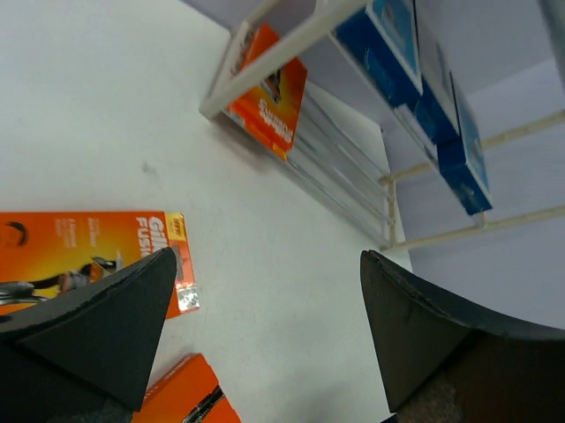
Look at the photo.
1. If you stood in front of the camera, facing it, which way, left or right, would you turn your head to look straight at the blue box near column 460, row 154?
Left.
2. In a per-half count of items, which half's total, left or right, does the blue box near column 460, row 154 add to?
Right.
